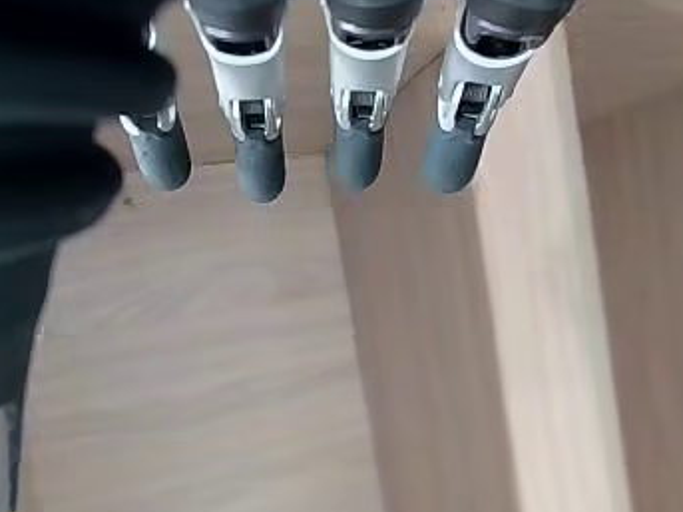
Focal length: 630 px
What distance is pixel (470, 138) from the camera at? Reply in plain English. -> The camera sees pixel (470, 138) at a depth of 169 millimetres.
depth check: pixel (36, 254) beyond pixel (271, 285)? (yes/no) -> no
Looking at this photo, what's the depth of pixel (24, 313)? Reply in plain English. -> Relative to the camera, pixel (24, 313) sits at a depth of 63 millimetres.
